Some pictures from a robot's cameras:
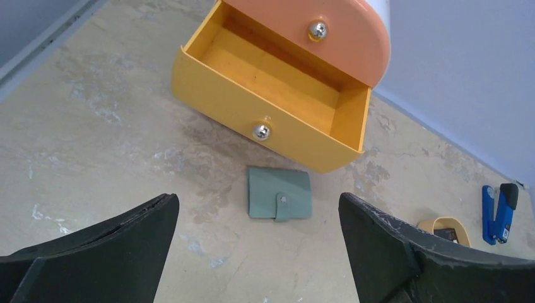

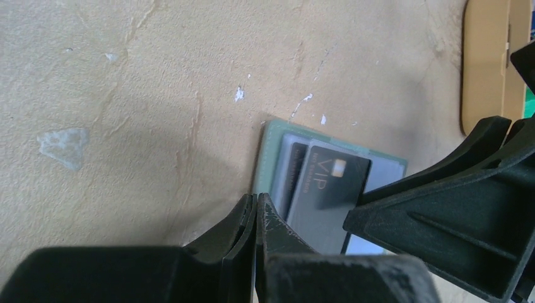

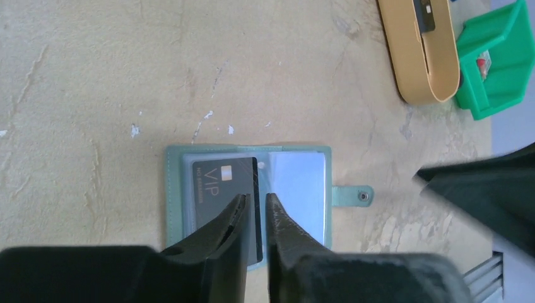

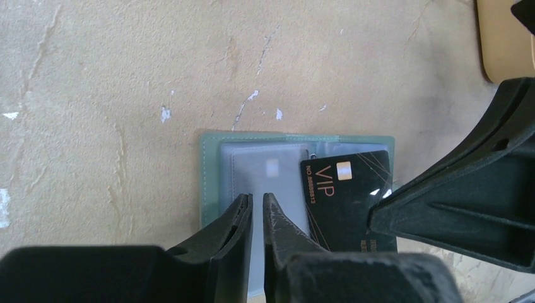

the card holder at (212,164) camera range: 16.1 cm
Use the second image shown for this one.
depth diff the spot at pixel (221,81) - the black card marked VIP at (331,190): -3.1 cm
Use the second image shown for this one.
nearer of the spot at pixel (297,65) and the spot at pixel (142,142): the spot at pixel (142,142)
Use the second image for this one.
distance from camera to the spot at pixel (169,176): 13.5 cm
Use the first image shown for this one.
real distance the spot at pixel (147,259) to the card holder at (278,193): 31.2 cm
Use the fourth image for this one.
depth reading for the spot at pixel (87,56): 12.9 cm
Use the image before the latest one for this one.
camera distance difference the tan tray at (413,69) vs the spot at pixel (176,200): 14.3 cm
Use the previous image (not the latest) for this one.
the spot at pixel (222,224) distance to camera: 9.5 cm
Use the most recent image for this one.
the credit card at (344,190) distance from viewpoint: 17.4 cm
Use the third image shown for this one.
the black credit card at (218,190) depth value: 19.9 cm
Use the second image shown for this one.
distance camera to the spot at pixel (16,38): 9.8 cm
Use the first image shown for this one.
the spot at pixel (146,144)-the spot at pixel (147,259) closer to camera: the spot at pixel (147,259)
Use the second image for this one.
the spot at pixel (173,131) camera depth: 13.4 cm
